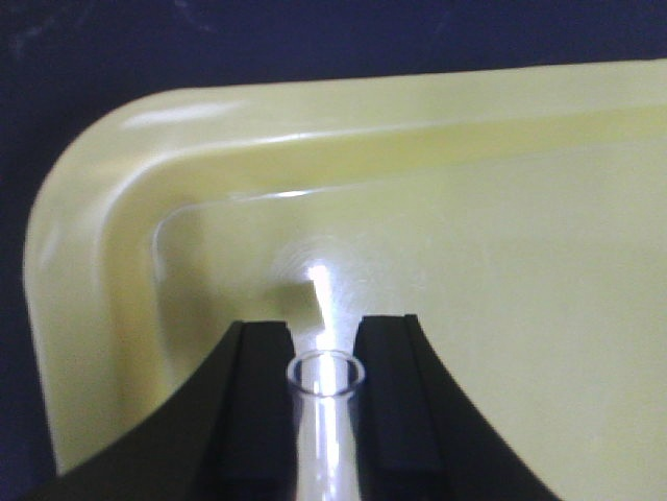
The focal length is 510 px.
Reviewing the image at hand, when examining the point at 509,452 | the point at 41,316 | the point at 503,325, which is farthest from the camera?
the point at 503,325

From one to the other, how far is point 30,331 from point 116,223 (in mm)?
43

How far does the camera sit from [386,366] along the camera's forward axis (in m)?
0.10

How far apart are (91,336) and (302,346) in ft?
0.22

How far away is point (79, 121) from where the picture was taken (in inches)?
5.47

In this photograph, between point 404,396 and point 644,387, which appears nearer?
point 404,396

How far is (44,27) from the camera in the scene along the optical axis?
136 mm

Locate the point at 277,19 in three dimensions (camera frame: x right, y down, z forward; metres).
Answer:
(-0.014, -0.065, 0.157)

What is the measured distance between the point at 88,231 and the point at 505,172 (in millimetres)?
140

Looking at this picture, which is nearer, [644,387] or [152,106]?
[152,106]

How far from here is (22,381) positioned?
13.6 cm

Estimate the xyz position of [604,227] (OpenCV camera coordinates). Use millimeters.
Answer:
(112, -1, 204)

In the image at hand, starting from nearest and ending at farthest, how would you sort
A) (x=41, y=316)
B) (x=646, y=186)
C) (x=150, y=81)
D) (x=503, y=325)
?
(x=41, y=316) → (x=150, y=81) → (x=503, y=325) → (x=646, y=186)

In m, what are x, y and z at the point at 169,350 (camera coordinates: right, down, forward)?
(-0.043, 0.034, 0.144)

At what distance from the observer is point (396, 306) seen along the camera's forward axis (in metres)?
0.17

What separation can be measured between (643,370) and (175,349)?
0.19m

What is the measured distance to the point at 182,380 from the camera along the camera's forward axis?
0.14 meters

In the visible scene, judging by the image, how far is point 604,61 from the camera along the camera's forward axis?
20.2 cm

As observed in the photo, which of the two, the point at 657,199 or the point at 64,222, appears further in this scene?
the point at 657,199

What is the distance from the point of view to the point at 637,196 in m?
0.21

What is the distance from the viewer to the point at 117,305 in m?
0.12

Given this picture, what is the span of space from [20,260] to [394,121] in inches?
4.13

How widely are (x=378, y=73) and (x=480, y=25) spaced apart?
45 millimetres
